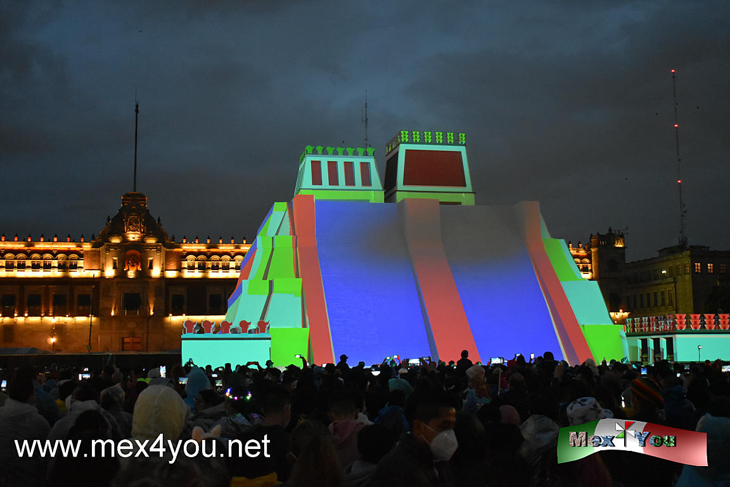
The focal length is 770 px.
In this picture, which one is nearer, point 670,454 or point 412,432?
point 670,454

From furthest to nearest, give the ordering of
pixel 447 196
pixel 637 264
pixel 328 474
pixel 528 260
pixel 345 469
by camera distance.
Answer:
pixel 637 264 → pixel 447 196 → pixel 528 260 → pixel 345 469 → pixel 328 474

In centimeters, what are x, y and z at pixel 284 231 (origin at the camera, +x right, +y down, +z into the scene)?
(-360, -52, 3431)

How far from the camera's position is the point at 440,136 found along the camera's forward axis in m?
40.2

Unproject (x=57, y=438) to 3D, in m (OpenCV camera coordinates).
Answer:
(-2.34, 1.48, 5.87)

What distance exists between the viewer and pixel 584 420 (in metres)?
6.02

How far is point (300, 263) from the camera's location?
101ft

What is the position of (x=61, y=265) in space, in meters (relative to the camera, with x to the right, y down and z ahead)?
(-24.89, 1.79, 63.22)

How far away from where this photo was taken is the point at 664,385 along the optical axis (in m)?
9.53

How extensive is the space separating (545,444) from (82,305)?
61221 mm

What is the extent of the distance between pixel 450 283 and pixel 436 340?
129 inches

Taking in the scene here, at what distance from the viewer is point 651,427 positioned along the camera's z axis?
4.44 meters

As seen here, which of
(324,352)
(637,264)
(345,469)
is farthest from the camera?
(637,264)

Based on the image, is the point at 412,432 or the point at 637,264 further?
the point at 637,264

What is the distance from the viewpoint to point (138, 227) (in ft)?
208

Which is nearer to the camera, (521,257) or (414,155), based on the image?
(521,257)

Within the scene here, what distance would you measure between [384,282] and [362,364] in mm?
16211

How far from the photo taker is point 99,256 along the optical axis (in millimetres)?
63062

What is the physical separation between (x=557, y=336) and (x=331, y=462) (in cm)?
2683

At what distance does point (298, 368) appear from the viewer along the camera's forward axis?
48.8 ft

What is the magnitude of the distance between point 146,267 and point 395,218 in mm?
34854

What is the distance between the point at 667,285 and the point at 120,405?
6686 centimetres

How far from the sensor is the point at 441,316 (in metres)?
29.2
